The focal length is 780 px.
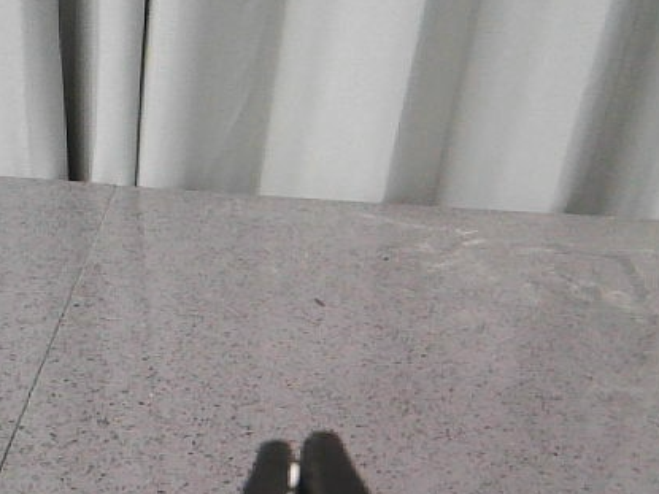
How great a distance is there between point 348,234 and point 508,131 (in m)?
0.198

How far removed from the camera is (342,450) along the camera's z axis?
10.8cm

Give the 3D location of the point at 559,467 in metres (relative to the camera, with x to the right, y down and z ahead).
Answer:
(0.121, 0.116, 0.414)

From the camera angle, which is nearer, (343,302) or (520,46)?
(343,302)

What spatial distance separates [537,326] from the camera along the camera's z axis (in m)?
0.549

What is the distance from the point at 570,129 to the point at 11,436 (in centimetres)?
54.1

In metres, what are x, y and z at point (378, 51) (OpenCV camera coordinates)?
(0.041, -0.165, 0.674)

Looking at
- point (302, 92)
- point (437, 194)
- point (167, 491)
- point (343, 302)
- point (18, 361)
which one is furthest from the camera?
point (437, 194)

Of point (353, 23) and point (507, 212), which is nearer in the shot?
point (353, 23)

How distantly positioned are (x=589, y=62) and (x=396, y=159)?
182 millimetres

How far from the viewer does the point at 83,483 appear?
36.2cm

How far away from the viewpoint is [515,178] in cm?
75.2

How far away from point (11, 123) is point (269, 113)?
223 millimetres

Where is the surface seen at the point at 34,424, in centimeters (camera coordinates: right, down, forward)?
(-15.2, 9.1, 39.4)

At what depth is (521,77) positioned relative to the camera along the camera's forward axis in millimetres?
718

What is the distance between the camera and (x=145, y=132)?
674mm

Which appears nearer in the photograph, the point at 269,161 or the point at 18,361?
the point at 18,361

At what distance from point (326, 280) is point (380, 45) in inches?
8.78

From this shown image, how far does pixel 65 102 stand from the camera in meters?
0.672

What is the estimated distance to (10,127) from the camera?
0.656m

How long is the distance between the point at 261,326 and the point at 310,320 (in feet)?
0.114

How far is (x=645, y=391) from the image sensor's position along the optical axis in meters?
0.490

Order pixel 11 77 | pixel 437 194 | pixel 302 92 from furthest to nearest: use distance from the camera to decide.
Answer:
pixel 437 194 → pixel 302 92 → pixel 11 77
